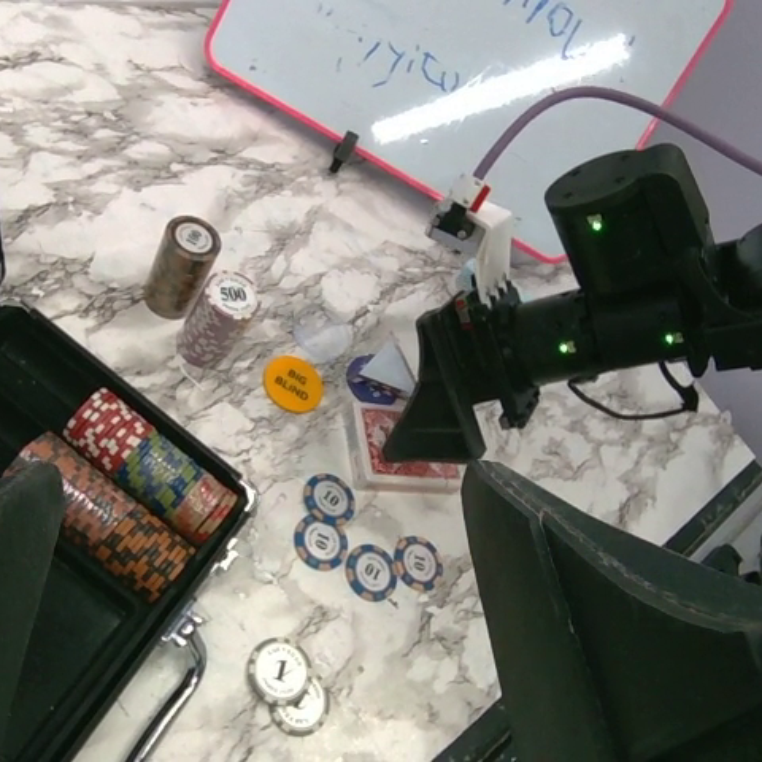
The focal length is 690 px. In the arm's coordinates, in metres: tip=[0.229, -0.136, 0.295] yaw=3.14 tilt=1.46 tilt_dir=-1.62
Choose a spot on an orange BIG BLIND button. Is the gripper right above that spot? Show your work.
Orange BIG BLIND button: at (294, 388)
Spot straight below the gripper: (75, 684)
Gap right in the picture ≈ 0.130 m
Gap up in the picture ≈ 0.224 m
Picture right, in the arm's axes = (cos(yaw), sin(yaw)) = (cos(3.14), sin(3.14)) = (-1.000, 0.002)
Picture up, in the arm's axes = (-sin(yaw), cos(yaw)) = (-0.002, -1.000)
Move = gap right × picture right + gap up × picture up = 0.130 × (-1.000, 0.002) + 0.224 × (-0.002, -1.000) = (-0.130, -0.224) m
Goal = tip + move = (0.229, -0.136) + (-0.130, -0.224) = (0.099, -0.360) m
Distance to move = √((-0.130)² + (-0.224)²) = 0.259 m
Lined up (within 0.02 m)? 0.259 ≥ 0.02, so no
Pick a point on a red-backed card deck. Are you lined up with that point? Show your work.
Red-backed card deck: at (364, 443)
Spot straight below the gripper: (75, 684)
Gap right in the picture ≈ 0.189 m
Gap up in the picture ≈ 0.188 m
Picture right, in the arm's axes = (cos(yaw), sin(yaw)) = (cos(3.14), sin(3.14)) = (-1.000, 0.002)
Picture up, in the arm's axes = (-sin(yaw), cos(yaw)) = (-0.002, -1.000)
Move = gap right × picture right + gap up × picture up = 0.189 × (-1.000, 0.002) + 0.188 × (-0.002, -1.000) = (-0.189, -0.188) m
Goal = tip + move = (0.229, -0.136) + (-0.189, -0.188) = (0.040, -0.324) m
Distance to move = √((-0.189)² + (-0.188)²) = 0.267 m
Lined up (within 0.02 m)? 0.267 ≥ 0.02, so no
